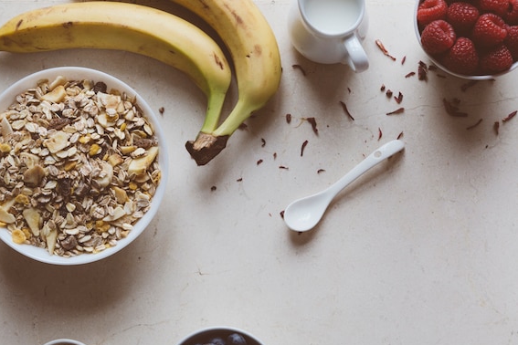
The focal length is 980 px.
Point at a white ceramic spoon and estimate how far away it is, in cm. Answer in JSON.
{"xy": [322, 199], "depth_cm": 70.4}
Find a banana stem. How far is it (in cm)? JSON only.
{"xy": [219, 134], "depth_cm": 67.8}
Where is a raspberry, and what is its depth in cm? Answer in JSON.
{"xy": [461, 57], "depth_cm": 65.6}
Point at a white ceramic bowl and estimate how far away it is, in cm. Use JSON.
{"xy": [5, 105], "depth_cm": 67.5}
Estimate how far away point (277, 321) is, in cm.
70.4
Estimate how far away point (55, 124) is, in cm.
66.5
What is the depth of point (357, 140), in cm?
71.0
